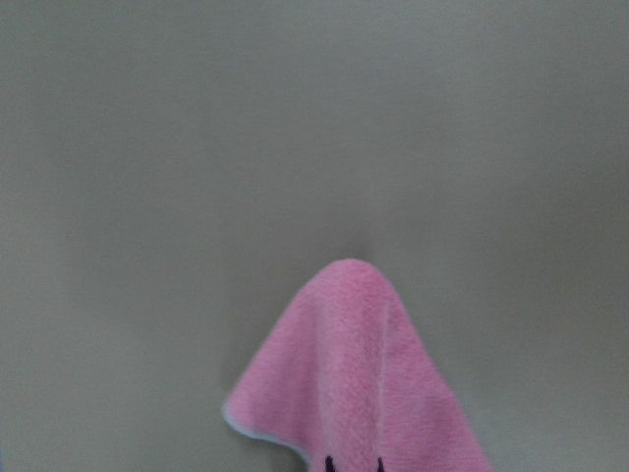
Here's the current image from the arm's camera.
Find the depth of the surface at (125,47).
19.4 cm
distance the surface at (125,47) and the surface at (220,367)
14.7 cm
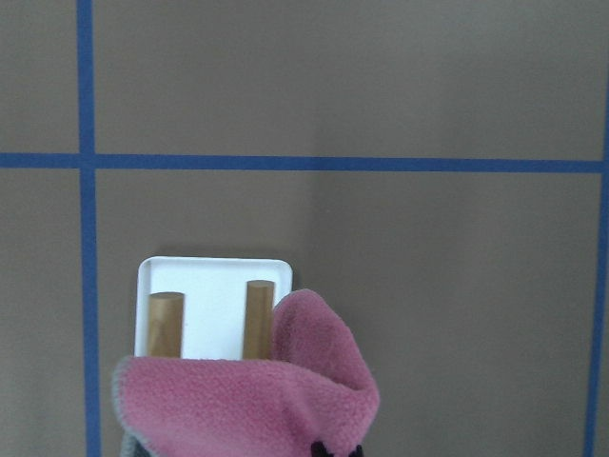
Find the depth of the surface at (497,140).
34.6 cm
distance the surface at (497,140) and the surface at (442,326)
15.2 cm
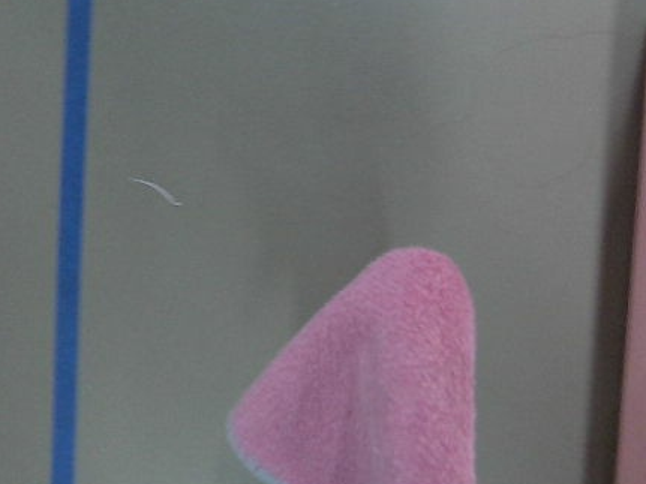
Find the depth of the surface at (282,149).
30.2 cm
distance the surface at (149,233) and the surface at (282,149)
6.8 cm
